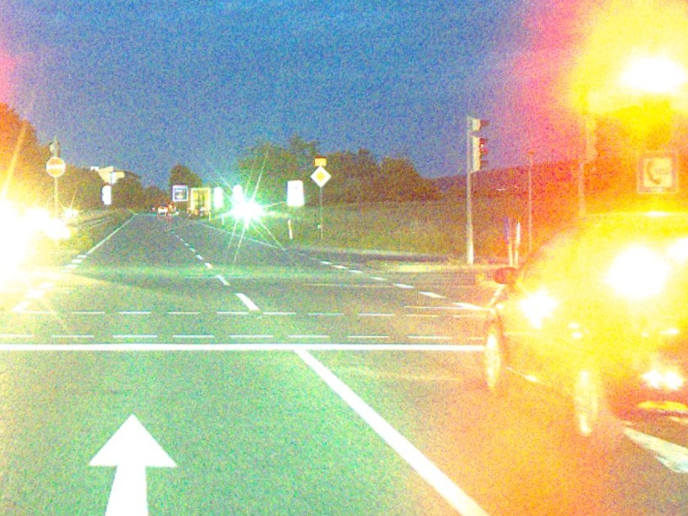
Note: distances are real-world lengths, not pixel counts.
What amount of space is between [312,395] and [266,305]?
35.1ft

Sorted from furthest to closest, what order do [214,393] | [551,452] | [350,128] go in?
1. [350,128]
2. [214,393]
3. [551,452]

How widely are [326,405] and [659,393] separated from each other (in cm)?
281

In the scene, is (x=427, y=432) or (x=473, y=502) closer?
(x=473, y=502)

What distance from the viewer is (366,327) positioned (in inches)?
711

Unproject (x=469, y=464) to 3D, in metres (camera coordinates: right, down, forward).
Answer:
(0.73, 1.17, 8.46)

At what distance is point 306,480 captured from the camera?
7803mm

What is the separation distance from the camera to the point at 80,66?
44494 millimetres

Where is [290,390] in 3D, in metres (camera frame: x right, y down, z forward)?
(-0.45, 1.05, 11.59)

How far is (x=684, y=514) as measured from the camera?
7.33 meters

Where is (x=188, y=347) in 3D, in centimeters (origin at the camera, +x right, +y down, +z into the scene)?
(-167, 92, 1499)

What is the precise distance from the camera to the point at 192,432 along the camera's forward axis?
941cm

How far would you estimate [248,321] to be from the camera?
18.6 meters

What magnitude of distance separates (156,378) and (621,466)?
4.91 metres

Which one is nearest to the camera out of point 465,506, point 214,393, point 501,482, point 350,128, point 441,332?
point 465,506

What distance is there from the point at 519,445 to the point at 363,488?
1850 mm

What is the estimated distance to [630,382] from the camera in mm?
8810

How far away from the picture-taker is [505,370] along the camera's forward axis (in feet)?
37.9

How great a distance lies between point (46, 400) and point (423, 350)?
17.8 ft

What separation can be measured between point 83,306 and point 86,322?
10.1ft

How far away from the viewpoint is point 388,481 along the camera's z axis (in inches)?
313

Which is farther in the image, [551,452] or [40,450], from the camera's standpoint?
[551,452]

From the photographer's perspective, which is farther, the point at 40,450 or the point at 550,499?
the point at 40,450
